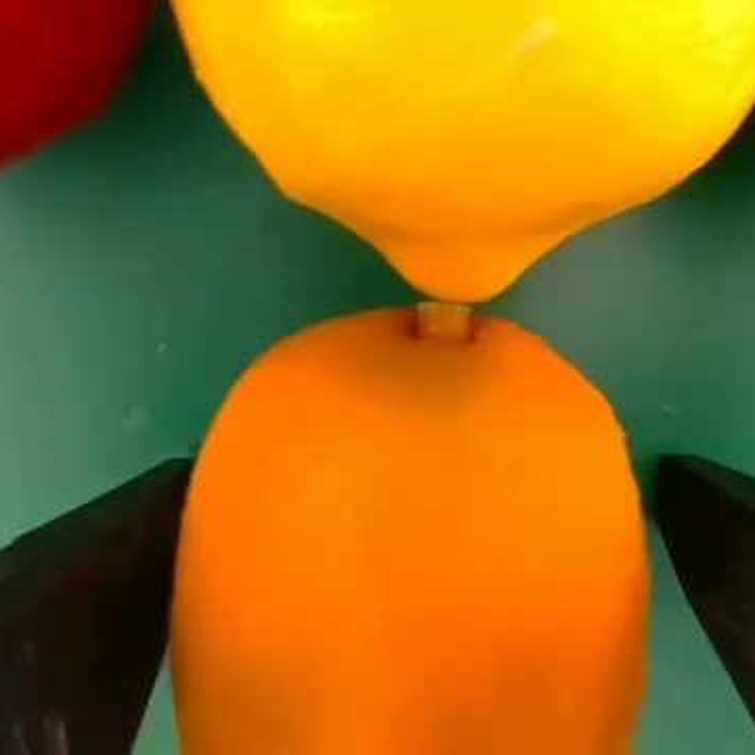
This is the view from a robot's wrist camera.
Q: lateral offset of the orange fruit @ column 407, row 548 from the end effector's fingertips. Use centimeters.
left by 0.5 centimetres
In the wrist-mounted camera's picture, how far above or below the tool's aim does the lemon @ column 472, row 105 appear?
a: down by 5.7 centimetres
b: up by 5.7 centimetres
b
